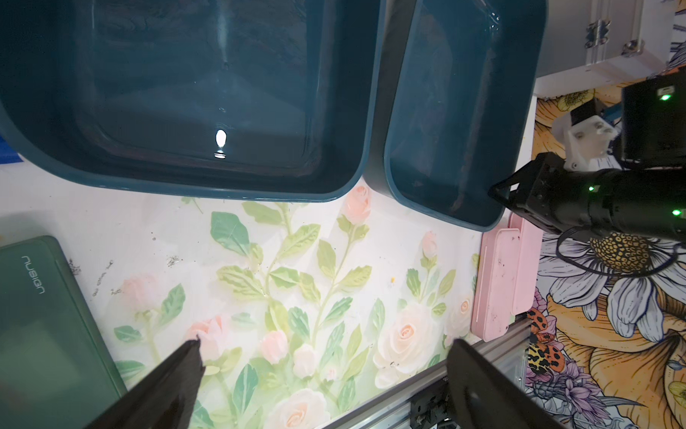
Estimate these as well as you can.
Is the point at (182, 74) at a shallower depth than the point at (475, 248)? Yes.
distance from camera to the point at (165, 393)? Approx. 2.7 inches.
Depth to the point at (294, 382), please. Approx. 12.3 inches.
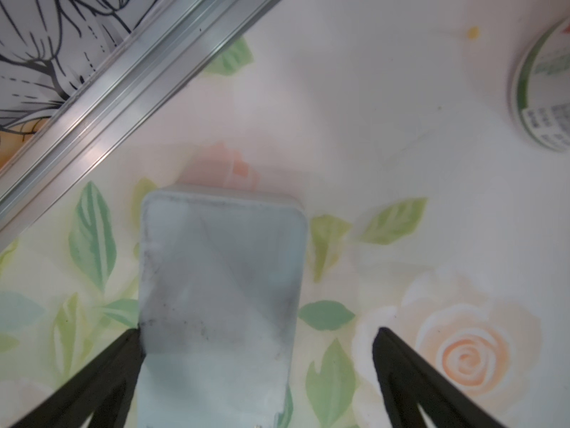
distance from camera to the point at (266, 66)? Approx. 4.0 inches.
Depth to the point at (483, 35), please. Approx. 4.1 inches.
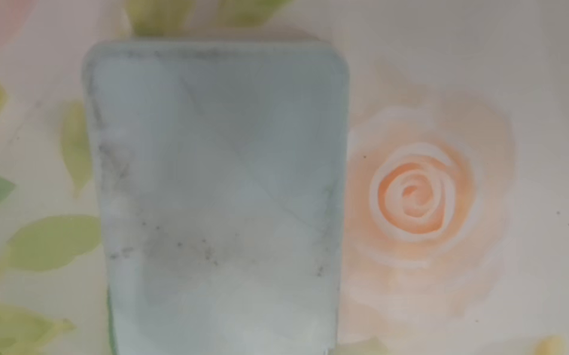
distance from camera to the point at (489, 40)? Approx. 4.5 inches.
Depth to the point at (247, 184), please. Approx. 4.1 inches.
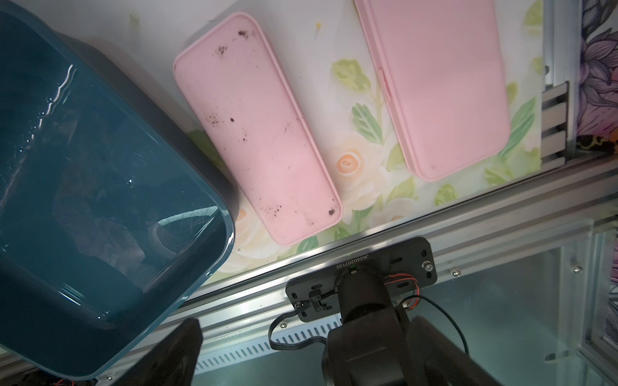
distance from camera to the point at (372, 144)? Approx. 9.3 inches.
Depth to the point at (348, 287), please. Approx. 7.6 inches.
